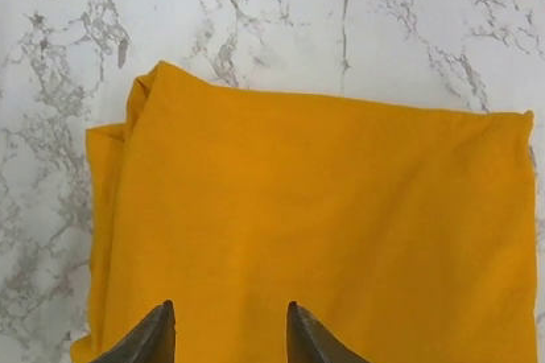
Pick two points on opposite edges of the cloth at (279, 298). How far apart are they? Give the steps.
True size ~ 21.8 cm
Edges: (91, 286), (533, 316)
Size in the image = sqrt((533 - 91)**2 + (316 - 286)**2) = 443 px
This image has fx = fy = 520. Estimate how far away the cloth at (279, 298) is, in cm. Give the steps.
Depth = focal length * true size / size in the image = 520 * 21.8 / 443 = 25.6 cm
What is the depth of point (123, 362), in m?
0.102
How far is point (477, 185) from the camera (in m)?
0.268
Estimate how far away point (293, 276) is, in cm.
26.0
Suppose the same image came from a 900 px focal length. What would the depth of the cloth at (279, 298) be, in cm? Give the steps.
Depth = focal length * true size / size in the image = 900 * 21.8 / 443 = 44.3 cm
